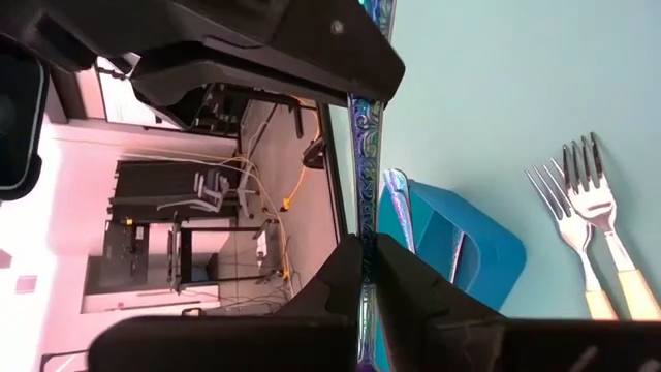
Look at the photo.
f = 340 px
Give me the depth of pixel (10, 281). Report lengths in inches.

The depth is 128.0in.

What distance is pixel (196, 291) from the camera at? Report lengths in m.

I'd say 3.872m.

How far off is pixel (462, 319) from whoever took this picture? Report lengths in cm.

I'd estimate 5.6cm.

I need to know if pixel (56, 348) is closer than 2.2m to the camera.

No.

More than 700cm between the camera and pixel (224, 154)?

No.

